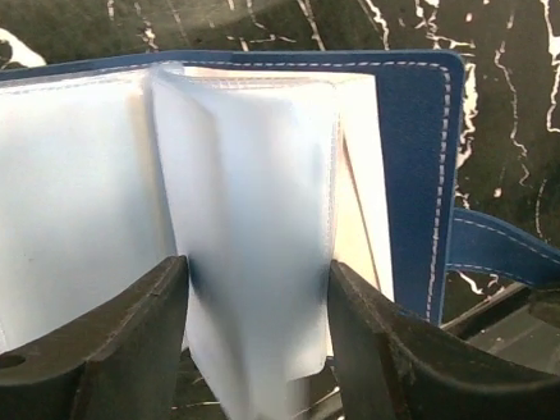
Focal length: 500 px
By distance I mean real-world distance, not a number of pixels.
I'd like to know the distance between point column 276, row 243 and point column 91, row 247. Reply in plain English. Just about 5.6cm.
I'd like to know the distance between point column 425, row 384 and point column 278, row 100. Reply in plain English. Just about 8.1cm.
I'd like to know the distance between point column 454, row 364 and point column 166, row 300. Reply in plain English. Just about 6.6cm.
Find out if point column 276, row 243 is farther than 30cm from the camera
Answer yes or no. no
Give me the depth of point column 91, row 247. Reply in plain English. Somewhere near 14.7cm.
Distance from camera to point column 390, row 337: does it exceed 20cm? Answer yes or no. no
